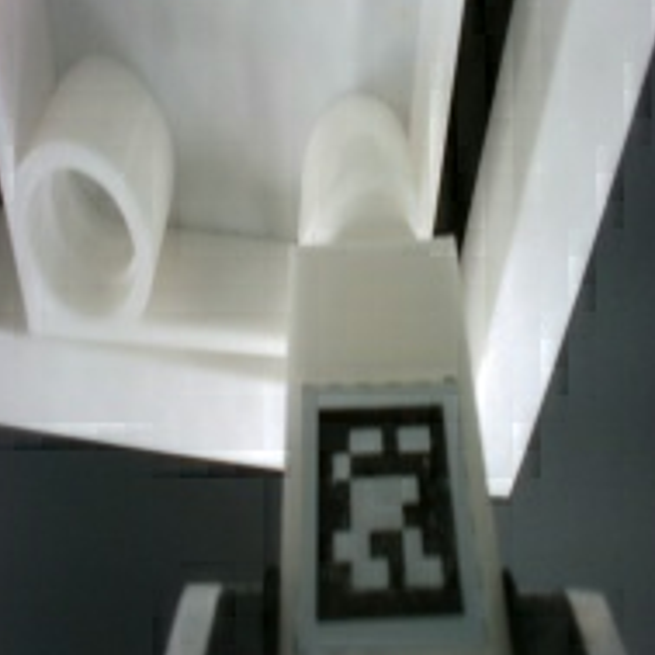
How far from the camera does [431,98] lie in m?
0.122

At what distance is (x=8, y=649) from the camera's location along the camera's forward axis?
9.69 inches

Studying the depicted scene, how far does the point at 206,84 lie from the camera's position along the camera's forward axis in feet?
0.483

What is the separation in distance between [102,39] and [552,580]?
20.3cm

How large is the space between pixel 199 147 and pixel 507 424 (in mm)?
97

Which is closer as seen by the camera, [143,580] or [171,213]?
[171,213]

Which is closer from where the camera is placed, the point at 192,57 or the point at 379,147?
the point at 379,147

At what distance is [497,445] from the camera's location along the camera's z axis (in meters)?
0.158

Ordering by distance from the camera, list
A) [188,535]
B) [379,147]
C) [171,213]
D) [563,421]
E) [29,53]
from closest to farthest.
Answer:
1. [379,147]
2. [29,53]
3. [171,213]
4. [563,421]
5. [188,535]

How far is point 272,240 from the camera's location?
16.1 centimetres

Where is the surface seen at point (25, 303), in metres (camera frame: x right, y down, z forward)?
(-0.076, -0.003, 0.143)

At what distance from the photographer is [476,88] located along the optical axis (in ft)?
0.489

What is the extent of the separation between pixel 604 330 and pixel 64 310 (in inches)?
6.47

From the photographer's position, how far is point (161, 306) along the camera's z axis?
148 millimetres

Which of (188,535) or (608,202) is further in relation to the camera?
(188,535)

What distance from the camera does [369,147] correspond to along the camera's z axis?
109 millimetres

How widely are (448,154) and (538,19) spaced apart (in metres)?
0.037

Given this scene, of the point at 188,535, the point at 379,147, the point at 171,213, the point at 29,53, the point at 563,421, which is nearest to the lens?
the point at 379,147

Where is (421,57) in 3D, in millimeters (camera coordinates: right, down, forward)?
(23, -38, 136)

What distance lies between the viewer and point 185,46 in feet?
0.471

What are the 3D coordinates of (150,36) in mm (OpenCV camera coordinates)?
(-45, -42, 143)

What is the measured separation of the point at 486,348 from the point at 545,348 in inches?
0.61

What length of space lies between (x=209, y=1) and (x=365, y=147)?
54 millimetres
